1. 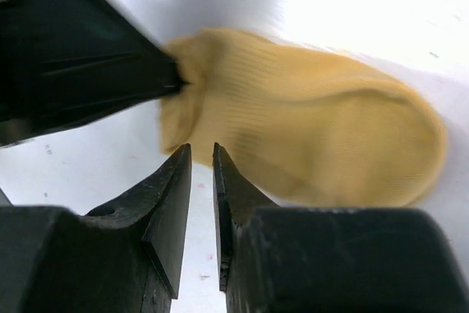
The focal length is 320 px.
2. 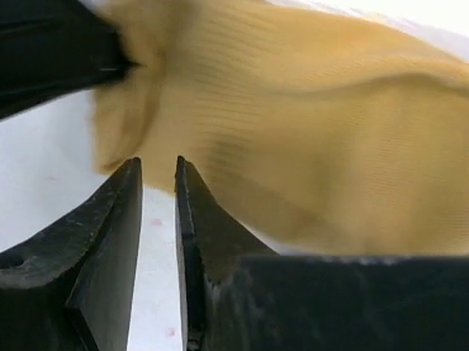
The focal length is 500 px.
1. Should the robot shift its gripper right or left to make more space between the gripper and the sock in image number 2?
left
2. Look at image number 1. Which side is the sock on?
right
